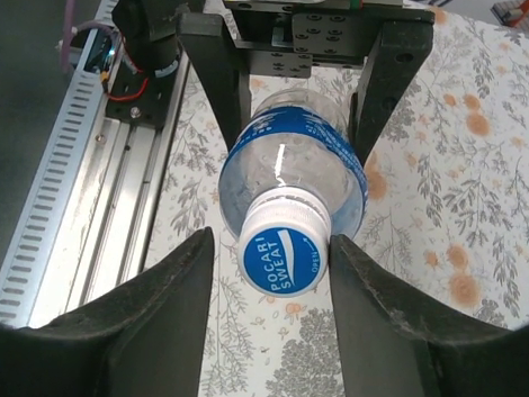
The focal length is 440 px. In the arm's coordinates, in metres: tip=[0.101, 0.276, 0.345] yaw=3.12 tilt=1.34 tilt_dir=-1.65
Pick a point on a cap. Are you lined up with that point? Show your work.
Cap: pixel (285, 253)
Going straight down, the gripper lands at: (270, 242)
Gap right in the image ~ 0.002 m
Gap up in the image ~ -0.006 m
Image right, in the arm's axes = (cos(yaw), sin(yaw)) = (cos(3.12), sin(3.12)) = (-1.000, 0.022)
Image up, in the arm's axes = (-sin(yaw), cos(yaw)) = (-0.022, -1.000)
Move = gap right * image right + gap up * image up = 0.002 * (-1.000, 0.022) + (-0.006) * (-0.022, -1.000) = (-0.002, 0.006) m
New position = tip + move = (0.101, 0.276) + (-0.002, 0.006) = (0.099, 0.282) m
Distance to move = sqrt((-0.002)**2 + 0.006**2) = 0.006 m
Lined up (within 0.02 m)? 0.006 < 0.02, so yes
